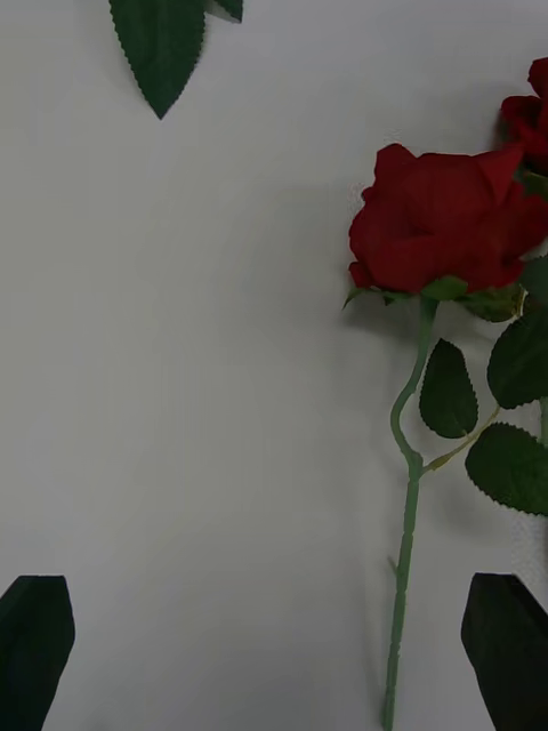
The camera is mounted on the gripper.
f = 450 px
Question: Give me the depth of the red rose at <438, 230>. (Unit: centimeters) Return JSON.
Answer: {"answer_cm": 17.5}

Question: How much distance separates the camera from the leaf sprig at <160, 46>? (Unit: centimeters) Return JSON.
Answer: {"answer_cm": 21.0}

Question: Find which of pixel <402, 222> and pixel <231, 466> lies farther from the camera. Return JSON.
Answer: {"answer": "pixel <231, 466>"}

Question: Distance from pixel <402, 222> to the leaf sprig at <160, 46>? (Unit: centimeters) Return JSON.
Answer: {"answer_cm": 14.4}

